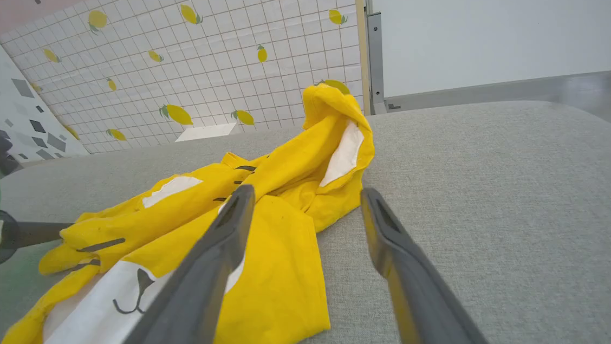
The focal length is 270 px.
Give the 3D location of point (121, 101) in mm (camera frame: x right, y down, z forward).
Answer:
(-706, -271, 987)

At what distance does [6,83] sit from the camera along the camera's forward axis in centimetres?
99.0

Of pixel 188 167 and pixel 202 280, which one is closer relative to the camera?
pixel 202 280

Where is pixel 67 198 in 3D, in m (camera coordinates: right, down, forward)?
(-0.346, 0.038, 0.369)

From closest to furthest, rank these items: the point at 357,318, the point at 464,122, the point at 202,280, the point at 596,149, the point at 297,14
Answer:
the point at 202,280
the point at 357,318
the point at 596,149
the point at 464,122
the point at 297,14

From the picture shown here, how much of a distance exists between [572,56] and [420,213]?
43.89 inches

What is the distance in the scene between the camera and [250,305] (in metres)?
0.177

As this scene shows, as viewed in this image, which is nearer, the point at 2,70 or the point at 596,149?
the point at 596,149

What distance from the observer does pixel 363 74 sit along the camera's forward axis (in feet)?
2.645

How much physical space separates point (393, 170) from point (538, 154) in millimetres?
136

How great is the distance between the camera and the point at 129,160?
0.428 meters

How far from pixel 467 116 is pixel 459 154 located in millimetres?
90

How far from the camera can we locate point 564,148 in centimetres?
25.9

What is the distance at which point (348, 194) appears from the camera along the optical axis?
0.776 ft

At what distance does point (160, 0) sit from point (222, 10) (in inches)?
7.40

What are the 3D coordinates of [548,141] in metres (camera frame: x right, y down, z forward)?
(0.247, -0.031, 0.271)

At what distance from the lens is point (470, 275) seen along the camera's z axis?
17.8 centimetres

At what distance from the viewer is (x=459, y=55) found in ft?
3.027

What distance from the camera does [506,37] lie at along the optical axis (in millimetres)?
868

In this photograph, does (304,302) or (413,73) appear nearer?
(304,302)

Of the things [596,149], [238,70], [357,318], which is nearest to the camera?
[357,318]

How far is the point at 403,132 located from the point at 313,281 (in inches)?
8.71

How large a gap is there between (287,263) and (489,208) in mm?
166
